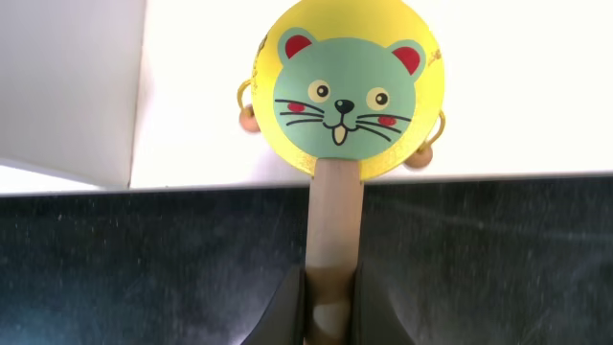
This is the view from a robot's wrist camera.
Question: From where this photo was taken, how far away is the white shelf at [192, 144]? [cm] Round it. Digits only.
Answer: 17

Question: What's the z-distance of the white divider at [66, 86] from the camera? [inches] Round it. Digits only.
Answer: 5

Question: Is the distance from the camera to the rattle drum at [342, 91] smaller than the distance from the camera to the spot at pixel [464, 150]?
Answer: Yes

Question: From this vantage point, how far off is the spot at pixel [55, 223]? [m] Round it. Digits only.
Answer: 0.25

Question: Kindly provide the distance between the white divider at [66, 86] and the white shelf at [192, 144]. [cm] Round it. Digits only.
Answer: 6

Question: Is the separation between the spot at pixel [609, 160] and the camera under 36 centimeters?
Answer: Yes

